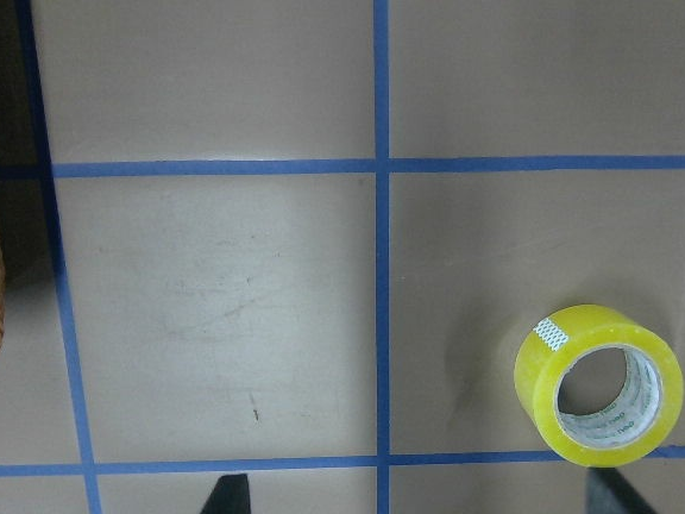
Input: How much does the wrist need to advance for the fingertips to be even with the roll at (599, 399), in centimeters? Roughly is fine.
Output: Approximately 28cm.
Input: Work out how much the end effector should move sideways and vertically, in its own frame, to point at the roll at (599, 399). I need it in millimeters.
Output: It's 175mm to the right and 64mm down in the gripper's frame.
